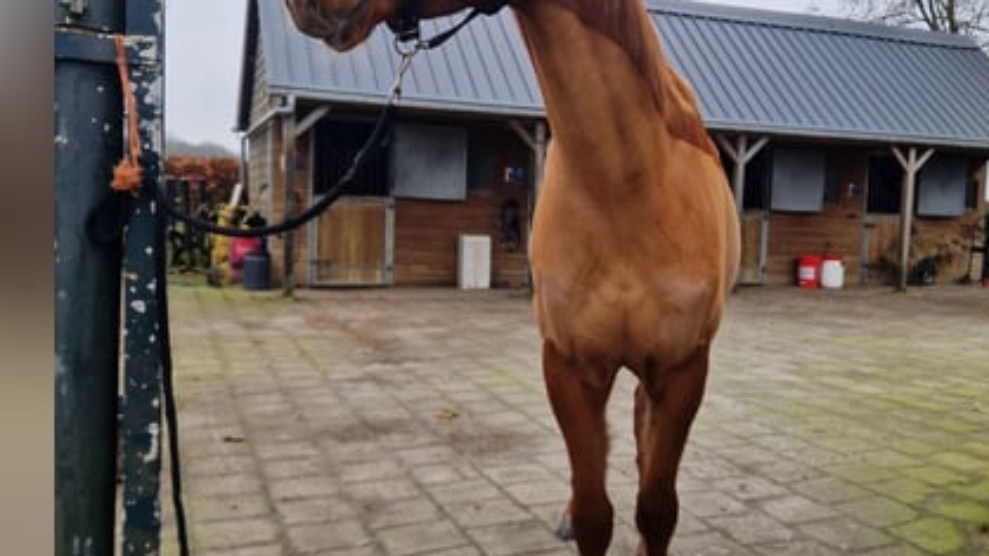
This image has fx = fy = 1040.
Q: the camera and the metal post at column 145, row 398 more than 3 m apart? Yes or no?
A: no
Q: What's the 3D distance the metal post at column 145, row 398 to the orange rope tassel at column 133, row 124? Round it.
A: about 0.5 m
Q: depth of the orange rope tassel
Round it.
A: about 1.7 m
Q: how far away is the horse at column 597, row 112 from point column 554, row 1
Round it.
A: about 0.2 m
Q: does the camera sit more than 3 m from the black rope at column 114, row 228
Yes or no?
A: no
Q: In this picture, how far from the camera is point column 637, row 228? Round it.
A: about 2.2 m
